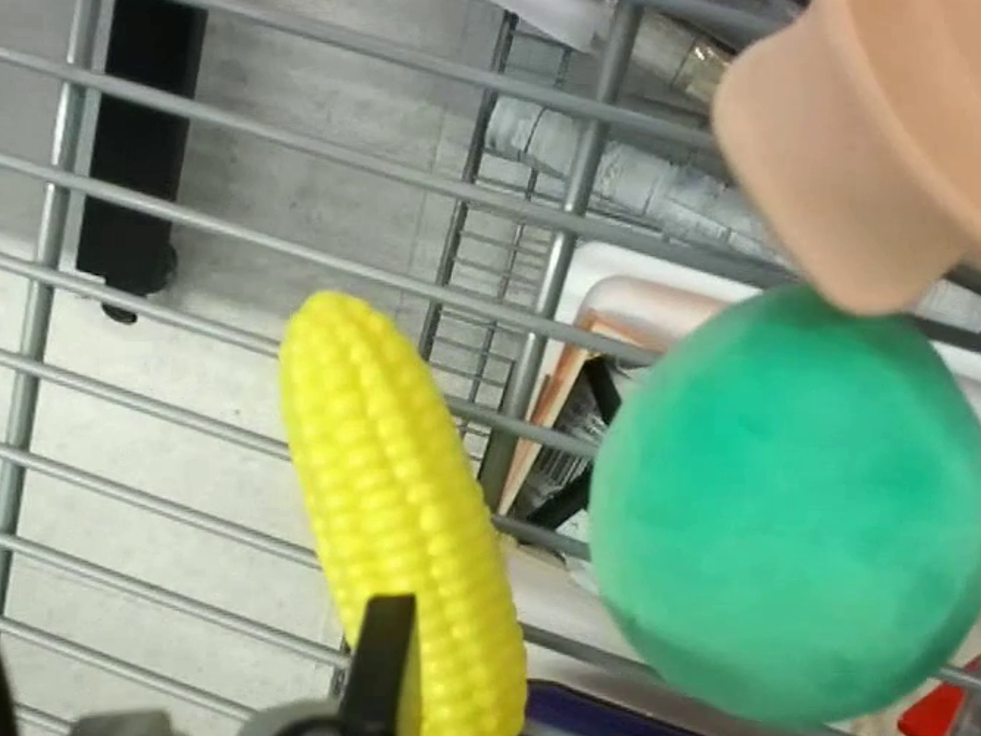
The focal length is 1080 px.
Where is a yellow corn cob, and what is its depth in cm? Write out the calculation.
Position in the image: (402, 536)
Edge pixels: (318, 556), (485, 502)
Span in pixels = √((485 - 318)² + (556 - 502)²) = 176 px
True span ≈ 3.3 cm
Depth = focal length · true span / span in pixels = 1080 · 3.3 / 176 = 20.2 cm
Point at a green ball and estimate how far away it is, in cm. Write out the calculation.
Position in the image: (794, 511)
Edge pixels: (674, 345), (918, 687)
Span in pixels = √((918 - 674)² + (687 - 345)²) = 420 px
True span ≈ 6.8 cm
Depth = focal length · true span / span in pixels = 1080 · 6.8 / 420 = 17.5 cm
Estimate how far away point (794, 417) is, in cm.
16.4
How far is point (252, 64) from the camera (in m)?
0.899
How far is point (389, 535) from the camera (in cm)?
19.4
